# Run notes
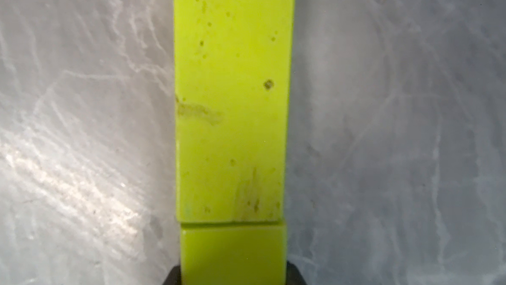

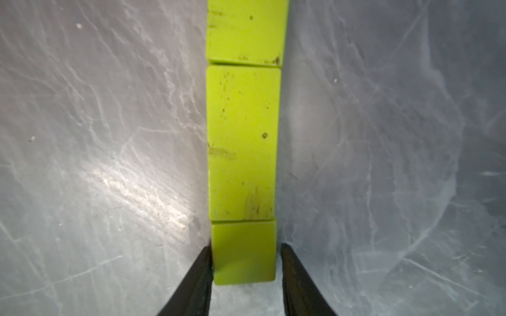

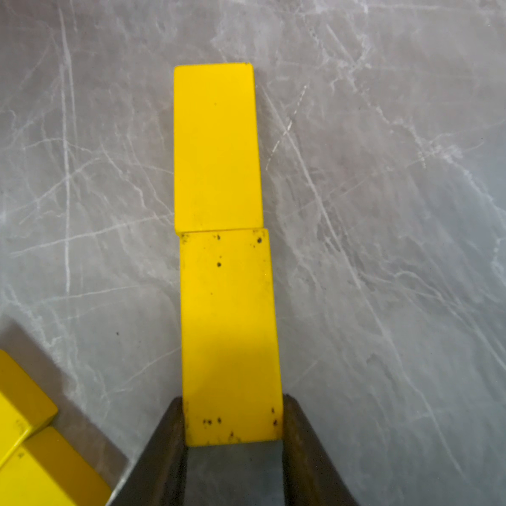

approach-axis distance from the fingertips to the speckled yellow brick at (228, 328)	0.01 m
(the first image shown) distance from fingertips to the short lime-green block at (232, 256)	0.02 m
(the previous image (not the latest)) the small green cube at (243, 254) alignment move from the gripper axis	left: 0.00 m, then up: 0.01 m
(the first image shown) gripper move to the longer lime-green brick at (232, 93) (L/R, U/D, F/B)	left: 0.00 m, then up: 0.06 m, then forward: 0.00 m
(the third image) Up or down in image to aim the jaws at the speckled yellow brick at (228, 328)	up
